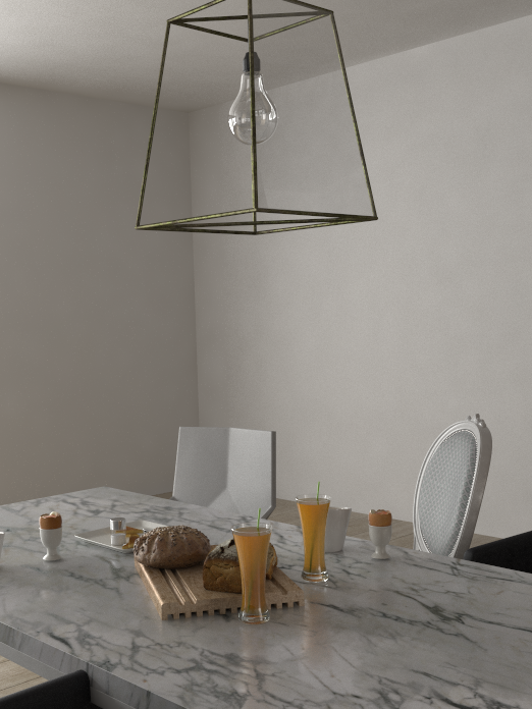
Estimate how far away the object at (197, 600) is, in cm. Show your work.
Opposite edges: (147, 591), (303, 595)
Actual size ≈ 30.7 cm
Size in pixels = sqrt((303 - 147)^2 + (595 - 591)^2) = 156 px
Focal length ≈ 900 px
Depth = focal length * actual size / size in pixels = 900 * 30.7 / 156 = 177.1 cm
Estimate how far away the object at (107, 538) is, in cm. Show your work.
Opposite edges: (86, 543), (163, 524)
Actual size ≈ 18.9 cm
Size in pixels = sqrt((163 - 86)^2 + (543 - 524)^2) = 79 px
Depth = focal length * actual size / size in pixels = 900 * 18.9 / 79 = 215.3 cm
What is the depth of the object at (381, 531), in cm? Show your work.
Opposite edges: (380, 509), (380, 559)
Actual size ≈ 10.6 cm
Size in pixels = 559 - 509 = 50 px
Depth = focal length * actual size / size in pixels = 900 * 10.6 / 50 = 190.8 cm
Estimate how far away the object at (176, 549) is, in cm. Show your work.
Opposite edges: (133, 551), (209, 543)
Actual size ≈ 15.5 cm
Size in pixels = sqrt((209 - 133)^2 + (551 - 543)^2) = 76 px
Depth = focal length * actual size / size in pixels = 900 * 15.5 / 76 = 183.6 cm
